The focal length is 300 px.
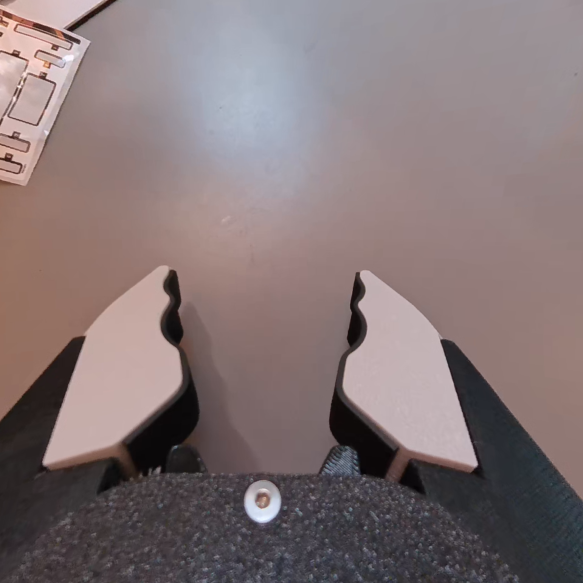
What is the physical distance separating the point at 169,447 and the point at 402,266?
0.143 metres

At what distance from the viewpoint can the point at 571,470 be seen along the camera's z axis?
15.2cm

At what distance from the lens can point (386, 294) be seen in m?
0.110

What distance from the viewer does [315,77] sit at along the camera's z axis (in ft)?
0.638

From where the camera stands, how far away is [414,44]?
8.11 inches

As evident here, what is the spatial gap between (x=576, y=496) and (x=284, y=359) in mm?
141

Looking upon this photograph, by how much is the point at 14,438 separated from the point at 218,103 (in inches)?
7.64

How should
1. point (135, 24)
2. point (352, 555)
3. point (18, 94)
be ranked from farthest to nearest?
1. point (135, 24)
2. point (18, 94)
3. point (352, 555)

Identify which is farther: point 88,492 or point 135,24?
point 135,24

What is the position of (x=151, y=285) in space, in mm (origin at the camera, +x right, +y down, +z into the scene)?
(-51, -2, 105)

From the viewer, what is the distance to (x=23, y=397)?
6.4 cm

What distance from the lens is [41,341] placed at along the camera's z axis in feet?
0.472

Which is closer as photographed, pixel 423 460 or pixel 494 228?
pixel 423 460

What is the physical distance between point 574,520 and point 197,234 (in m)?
0.163

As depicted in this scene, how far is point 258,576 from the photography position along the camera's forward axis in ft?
0.135

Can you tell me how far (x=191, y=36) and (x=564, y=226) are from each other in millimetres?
254

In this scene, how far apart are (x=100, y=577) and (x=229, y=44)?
25.4 cm

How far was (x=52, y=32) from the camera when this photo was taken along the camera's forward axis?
17.9 centimetres

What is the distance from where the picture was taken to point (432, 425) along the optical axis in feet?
0.223

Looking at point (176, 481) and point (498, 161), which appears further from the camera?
point (498, 161)

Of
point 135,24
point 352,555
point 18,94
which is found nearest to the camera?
point 352,555

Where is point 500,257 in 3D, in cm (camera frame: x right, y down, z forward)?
(11.3, -1.9, 17.5)

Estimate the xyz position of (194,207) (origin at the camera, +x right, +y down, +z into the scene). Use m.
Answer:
(-0.055, -0.048, 0.168)
